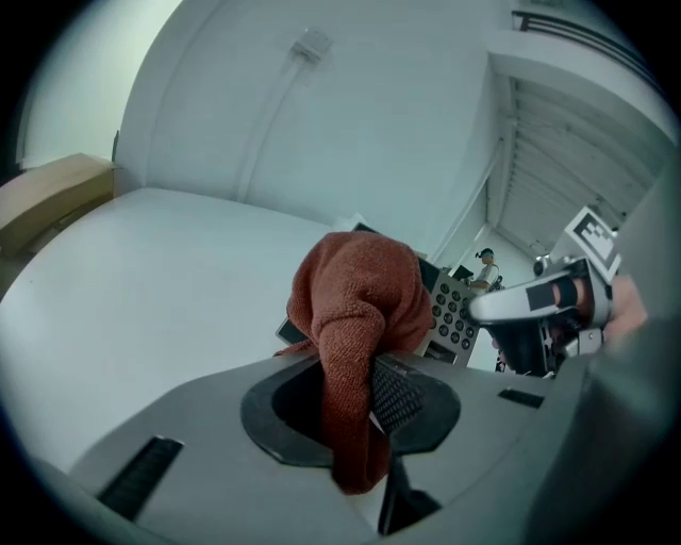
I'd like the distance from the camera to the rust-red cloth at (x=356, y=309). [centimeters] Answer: 8.6 cm
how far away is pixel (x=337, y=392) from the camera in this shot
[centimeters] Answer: 7.8 cm
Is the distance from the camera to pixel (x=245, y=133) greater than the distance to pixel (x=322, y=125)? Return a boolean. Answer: False
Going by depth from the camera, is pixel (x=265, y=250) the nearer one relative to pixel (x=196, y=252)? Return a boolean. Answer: False
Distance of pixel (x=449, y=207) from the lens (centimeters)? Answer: 123.2 cm
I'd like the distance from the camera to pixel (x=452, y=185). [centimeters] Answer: 103.9 cm
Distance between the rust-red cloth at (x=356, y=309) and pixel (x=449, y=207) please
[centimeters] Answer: 159.9 cm
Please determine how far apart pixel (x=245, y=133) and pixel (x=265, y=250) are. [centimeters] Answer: 33.2 cm
